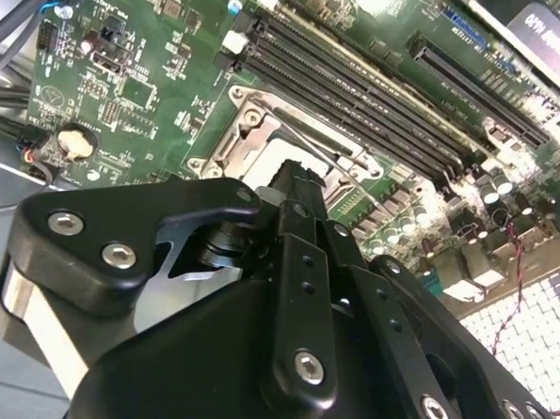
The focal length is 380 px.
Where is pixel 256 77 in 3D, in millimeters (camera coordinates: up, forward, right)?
(67, 187, -12)

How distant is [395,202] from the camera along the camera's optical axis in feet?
0.77

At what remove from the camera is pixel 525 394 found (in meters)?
0.08

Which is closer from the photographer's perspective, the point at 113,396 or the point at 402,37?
the point at 113,396

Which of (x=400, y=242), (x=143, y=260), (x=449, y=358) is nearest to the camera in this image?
(x=143, y=260)

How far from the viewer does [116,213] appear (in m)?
0.08

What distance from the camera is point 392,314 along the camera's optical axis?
86mm

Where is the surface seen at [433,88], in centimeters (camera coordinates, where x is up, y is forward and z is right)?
(6.0, 18.6, 7.7)

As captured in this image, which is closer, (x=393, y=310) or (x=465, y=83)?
(x=393, y=310)

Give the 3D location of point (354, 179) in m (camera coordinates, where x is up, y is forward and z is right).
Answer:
(0.017, 0.219, 0.043)

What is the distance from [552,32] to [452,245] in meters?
0.19

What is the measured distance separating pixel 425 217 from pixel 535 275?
75mm

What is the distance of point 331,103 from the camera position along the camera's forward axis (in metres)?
0.19

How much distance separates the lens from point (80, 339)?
6.3 centimetres

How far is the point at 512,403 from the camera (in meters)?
0.08

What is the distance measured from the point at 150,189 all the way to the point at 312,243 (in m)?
0.05

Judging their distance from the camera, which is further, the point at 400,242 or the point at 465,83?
the point at 400,242

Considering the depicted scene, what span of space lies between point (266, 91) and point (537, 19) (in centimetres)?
11.9

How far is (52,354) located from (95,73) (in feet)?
0.54

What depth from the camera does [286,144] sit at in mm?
204

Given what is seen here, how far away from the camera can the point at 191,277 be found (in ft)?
0.34

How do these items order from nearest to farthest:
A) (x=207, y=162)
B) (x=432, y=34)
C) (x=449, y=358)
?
(x=449, y=358)
(x=432, y=34)
(x=207, y=162)

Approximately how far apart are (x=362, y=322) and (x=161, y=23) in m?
0.16
